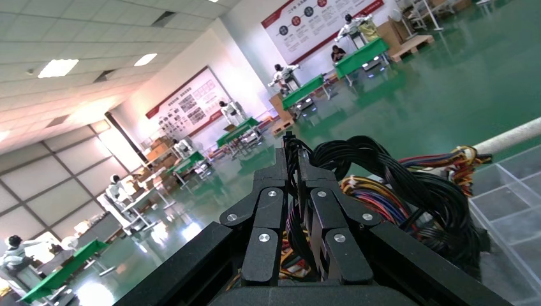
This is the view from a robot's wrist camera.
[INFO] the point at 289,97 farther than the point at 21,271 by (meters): 2.48
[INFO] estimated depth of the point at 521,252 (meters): 0.37
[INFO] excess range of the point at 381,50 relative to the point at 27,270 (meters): 1.32
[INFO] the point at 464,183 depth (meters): 0.43
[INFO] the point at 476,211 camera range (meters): 0.43
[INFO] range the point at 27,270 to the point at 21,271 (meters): 0.08
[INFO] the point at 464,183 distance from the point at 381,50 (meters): 7.18
